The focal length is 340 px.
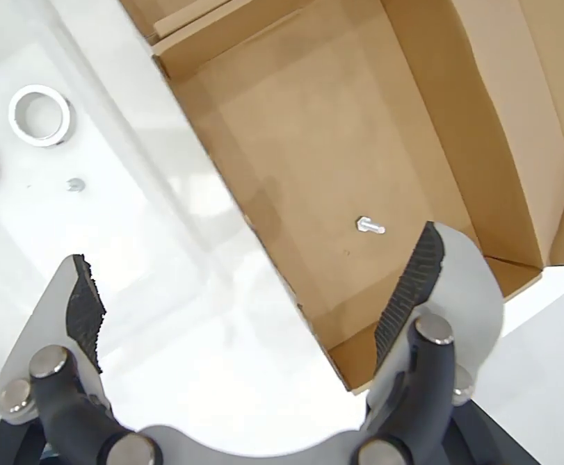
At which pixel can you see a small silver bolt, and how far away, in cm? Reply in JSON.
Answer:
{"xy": [368, 225], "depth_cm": 33.3}

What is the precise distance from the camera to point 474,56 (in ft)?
0.851

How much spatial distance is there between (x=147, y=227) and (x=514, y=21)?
0.429m

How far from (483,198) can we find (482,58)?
0.127 metres

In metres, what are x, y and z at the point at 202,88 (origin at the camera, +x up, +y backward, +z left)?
(0.124, -0.287, 0.072)

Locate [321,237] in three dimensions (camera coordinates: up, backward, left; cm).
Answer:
(-0.6, -33.1, -3.5)

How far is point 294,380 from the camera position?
360mm

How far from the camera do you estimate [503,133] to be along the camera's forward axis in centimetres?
27.5

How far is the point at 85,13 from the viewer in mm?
260

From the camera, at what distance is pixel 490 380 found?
100.7cm

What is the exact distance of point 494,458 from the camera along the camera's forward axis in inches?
2.88

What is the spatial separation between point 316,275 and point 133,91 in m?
0.235

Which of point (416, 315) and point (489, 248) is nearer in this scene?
point (416, 315)

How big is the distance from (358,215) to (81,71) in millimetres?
276

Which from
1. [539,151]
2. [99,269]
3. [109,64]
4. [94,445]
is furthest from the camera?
[539,151]

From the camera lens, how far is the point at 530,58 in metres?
0.363

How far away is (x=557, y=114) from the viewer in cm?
40.3

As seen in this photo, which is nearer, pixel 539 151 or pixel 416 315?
pixel 416 315
